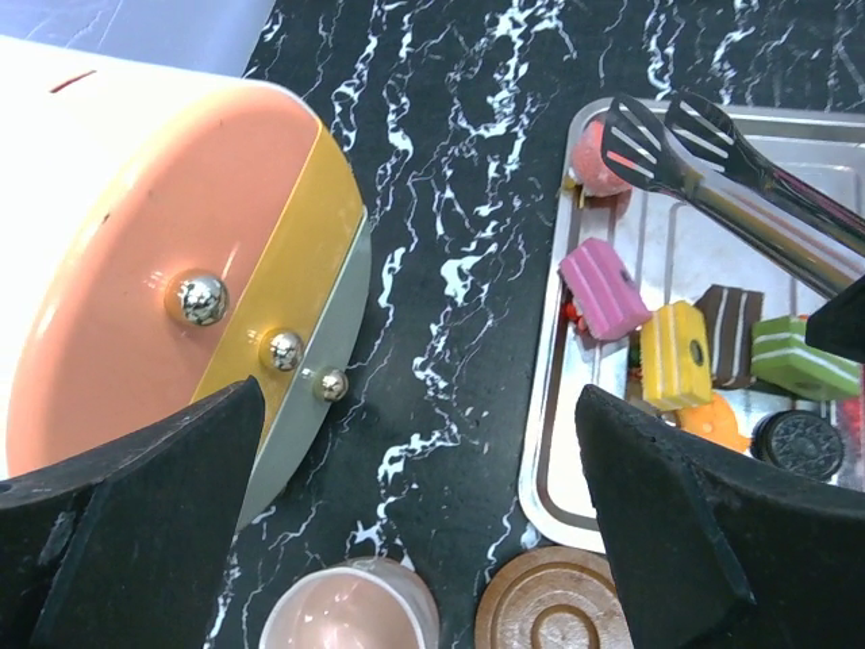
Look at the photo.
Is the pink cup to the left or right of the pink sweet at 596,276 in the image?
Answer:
left
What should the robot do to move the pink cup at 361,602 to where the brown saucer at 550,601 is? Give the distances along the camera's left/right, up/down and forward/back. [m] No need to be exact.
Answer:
right 0.12 m, up 0.01 m, back 0.01 m
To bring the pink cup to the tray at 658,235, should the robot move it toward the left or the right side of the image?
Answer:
right
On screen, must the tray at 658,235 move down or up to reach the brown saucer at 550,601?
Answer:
down
